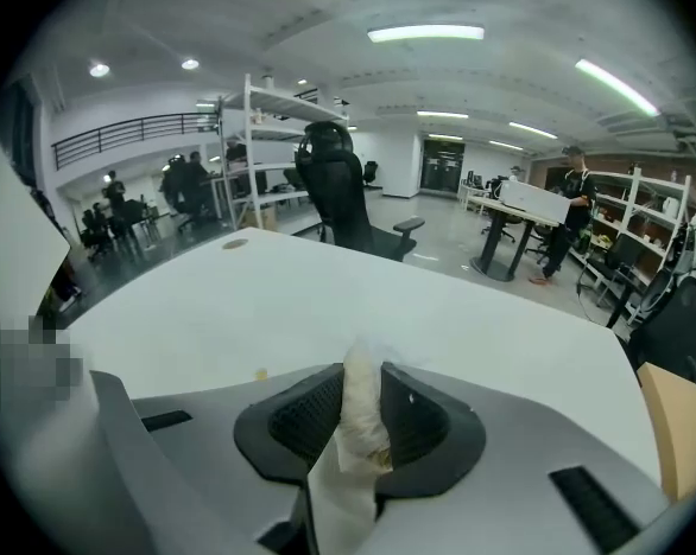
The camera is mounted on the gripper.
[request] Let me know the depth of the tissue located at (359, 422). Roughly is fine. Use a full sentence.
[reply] Relative to the camera, the tissue located at (359, 422) sits at a depth of 94 mm.
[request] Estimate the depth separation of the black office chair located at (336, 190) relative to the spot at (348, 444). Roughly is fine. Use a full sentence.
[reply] The additional distance from the camera to the black office chair located at (336, 190), beyond the spot at (348, 444), is 642 mm.
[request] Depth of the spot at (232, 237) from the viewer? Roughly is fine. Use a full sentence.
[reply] The estimated depth of the spot at (232, 237) from the camera is 397 mm.
